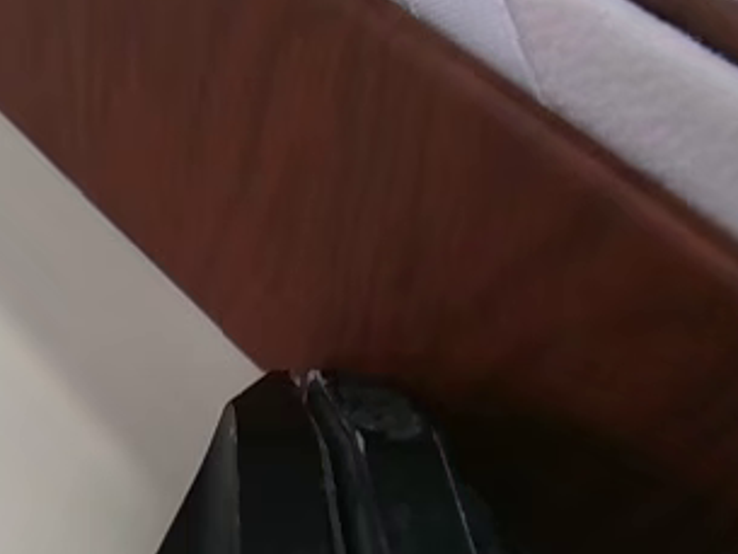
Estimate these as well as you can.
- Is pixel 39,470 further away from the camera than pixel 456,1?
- yes
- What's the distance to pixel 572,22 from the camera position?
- about 6.7 centimetres
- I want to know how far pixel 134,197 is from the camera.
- about 11.5 centimetres
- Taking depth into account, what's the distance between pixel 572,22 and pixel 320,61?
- about 2.1 centimetres
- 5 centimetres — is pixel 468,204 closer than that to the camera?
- no
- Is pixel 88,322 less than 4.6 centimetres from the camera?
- no
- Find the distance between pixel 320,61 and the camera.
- about 7.9 centimetres
